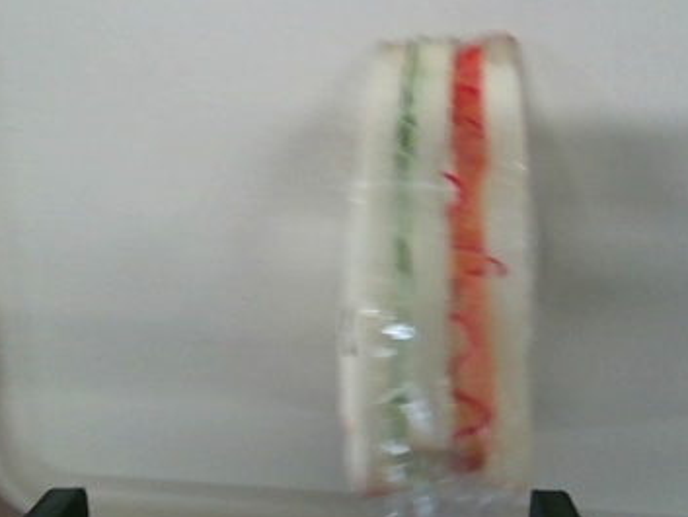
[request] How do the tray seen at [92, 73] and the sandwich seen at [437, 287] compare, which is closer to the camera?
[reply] sandwich
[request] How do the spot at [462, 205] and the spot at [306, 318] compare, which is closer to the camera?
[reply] spot at [462, 205]
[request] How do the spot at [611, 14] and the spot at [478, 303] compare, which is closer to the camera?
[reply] spot at [478, 303]
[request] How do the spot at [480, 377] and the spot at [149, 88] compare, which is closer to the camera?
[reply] spot at [480, 377]
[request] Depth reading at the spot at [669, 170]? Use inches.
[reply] 10.3
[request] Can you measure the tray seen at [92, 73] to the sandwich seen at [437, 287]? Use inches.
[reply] 6.1
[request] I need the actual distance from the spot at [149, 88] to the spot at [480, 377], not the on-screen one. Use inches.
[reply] 6.2
